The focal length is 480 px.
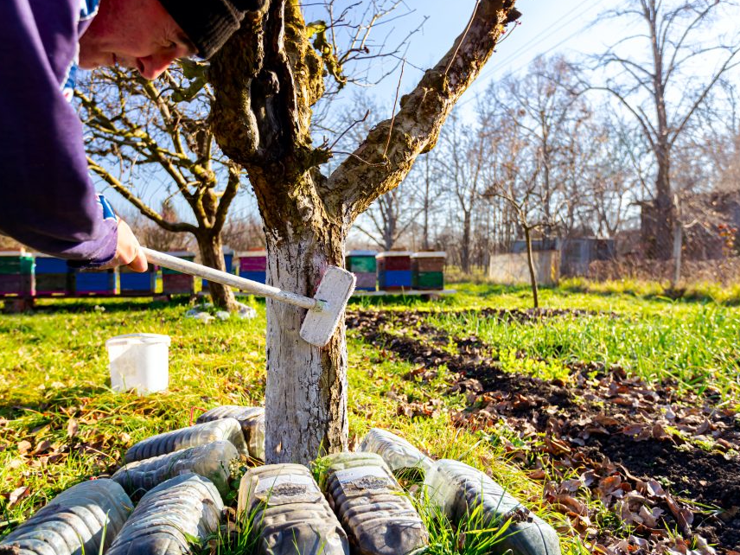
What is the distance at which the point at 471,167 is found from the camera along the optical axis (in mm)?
24928

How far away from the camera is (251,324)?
7.19m

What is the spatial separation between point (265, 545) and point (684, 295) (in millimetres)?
13232

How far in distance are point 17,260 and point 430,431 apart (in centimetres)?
1052

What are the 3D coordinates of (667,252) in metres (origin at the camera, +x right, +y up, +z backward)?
(9.93, 0.82, -16.35)

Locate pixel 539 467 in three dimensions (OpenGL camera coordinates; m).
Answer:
(1.10, -1.23, -3.16)

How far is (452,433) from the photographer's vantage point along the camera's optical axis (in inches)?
122

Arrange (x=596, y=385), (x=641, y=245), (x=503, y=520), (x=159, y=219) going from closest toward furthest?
1. (x=503, y=520)
2. (x=596, y=385)
3. (x=159, y=219)
4. (x=641, y=245)

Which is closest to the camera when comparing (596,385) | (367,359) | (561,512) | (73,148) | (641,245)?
(73,148)

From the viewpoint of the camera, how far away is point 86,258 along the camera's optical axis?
120 centimetres

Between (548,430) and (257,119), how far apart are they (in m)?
3.08

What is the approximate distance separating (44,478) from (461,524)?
2.17 meters

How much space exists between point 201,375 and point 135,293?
793cm

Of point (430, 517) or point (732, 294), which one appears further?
point (732, 294)

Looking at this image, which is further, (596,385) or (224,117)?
(596,385)

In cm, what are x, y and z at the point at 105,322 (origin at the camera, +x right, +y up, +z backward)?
(-446, -76, -807)

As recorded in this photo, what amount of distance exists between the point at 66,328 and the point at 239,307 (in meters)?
2.64

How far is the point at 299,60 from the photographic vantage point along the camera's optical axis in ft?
7.91

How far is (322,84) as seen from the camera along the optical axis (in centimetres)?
274

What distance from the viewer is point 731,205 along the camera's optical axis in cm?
1936

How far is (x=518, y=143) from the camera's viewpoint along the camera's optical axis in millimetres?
15672

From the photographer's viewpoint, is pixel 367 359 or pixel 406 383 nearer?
pixel 406 383

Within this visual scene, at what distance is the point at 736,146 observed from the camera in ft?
69.2
